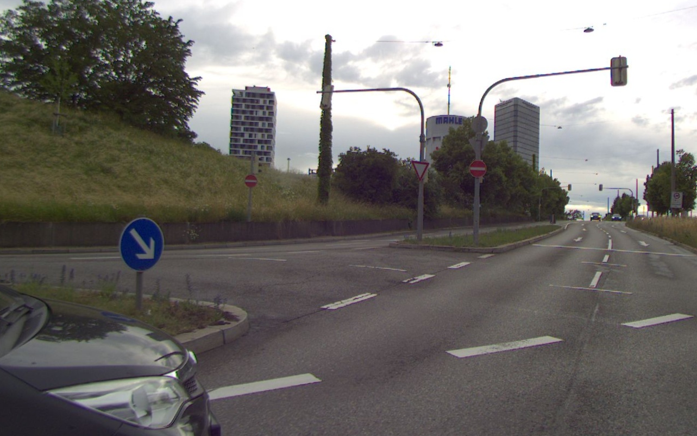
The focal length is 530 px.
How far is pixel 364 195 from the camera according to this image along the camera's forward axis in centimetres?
3735

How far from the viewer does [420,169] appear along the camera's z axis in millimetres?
19876

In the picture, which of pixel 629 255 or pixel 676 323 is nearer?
pixel 676 323

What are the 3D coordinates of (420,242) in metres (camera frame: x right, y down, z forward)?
(2.49, 0.79, 18.29)

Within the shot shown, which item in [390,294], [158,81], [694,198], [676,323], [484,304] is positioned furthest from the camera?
[694,198]

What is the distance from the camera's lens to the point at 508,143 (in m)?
67.1

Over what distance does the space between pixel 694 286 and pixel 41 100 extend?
35837 millimetres

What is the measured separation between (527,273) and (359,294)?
501 cm

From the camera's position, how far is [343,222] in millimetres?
30489

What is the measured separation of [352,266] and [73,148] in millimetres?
20775

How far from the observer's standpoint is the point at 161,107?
38528 millimetres

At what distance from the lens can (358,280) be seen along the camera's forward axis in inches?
409

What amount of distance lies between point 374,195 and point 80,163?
737 inches

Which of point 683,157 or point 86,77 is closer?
point 86,77

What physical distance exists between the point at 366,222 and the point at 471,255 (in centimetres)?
1753

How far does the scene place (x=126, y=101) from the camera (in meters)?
36.5

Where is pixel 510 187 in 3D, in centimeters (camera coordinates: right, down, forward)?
(2061, -372, 6701)

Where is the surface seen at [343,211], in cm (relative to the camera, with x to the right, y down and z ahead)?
(-26, -39, 3147)

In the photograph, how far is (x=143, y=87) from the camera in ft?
142

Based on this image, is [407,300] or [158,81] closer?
[407,300]

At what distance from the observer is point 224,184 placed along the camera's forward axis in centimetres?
2989

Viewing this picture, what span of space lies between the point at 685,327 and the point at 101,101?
38492 mm

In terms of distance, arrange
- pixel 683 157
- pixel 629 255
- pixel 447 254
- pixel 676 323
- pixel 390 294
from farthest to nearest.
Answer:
pixel 683 157, pixel 629 255, pixel 447 254, pixel 390 294, pixel 676 323
